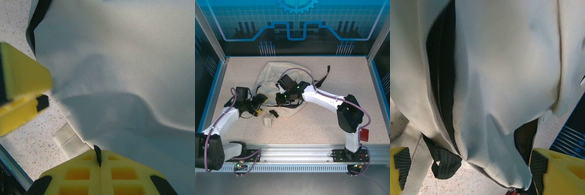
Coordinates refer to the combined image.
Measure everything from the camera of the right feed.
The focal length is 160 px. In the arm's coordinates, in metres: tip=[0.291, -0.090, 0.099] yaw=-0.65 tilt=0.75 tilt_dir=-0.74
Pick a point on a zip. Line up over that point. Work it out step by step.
Zip: at (441, 81)
Spot straight below the gripper: (468, 155)
Offset right in the picture ≈ -0.003 m
Offset up in the picture ≈ 0.043 m
Picture right, in the arm's axes = (cos(yaw), sin(yaw)) = (cos(-0.65), sin(-0.65)) = (0.796, -0.605)
Picture up, in the arm's axes = (-sin(yaw), cos(yaw)) = (0.605, 0.796)
Move = offset right · picture right + offset up · picture up = -0.003 · (0.796, -0.605) + 0.043 · (0.605, 0.796) = (0.024, 0.036) m
New position = tip + move = (0.291, -0.090) + (0.024, 0.036) = (0.315, -0.054) m
Distance to move = √(0.024² + 0.036²) = 0.043 m
Lined up to begin with (within 0.02 m)? 0.043 ≥ 0.02, so no
